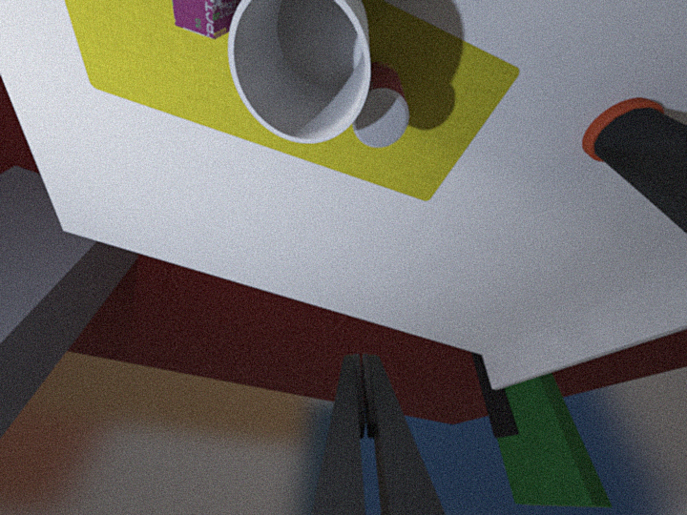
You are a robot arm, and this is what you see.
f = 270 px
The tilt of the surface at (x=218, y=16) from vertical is 1 degree.
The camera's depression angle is 42 degrees.
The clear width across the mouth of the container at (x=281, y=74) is 4 inches.
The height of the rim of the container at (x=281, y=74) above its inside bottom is 7 inches.
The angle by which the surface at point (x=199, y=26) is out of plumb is 90 degrees.
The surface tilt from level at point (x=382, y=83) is 90 degrees.
